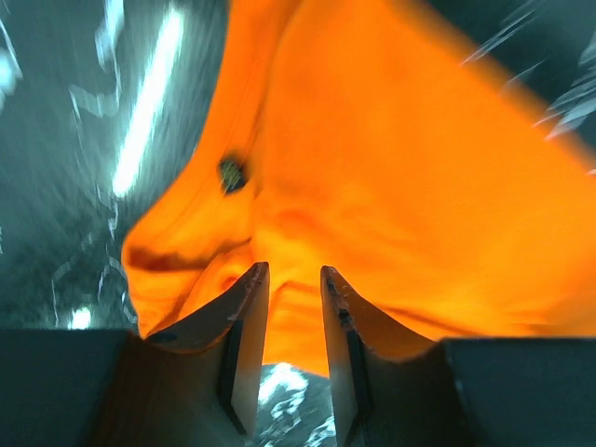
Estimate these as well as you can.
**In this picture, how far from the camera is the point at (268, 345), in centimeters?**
about 22.7 centimeters

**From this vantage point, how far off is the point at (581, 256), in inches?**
about 8.2 inches

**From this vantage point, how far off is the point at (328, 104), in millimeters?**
about 155 millimeters

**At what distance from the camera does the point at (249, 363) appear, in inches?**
about 3.5 inches

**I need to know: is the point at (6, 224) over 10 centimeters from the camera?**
yes

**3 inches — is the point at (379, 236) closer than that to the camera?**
no

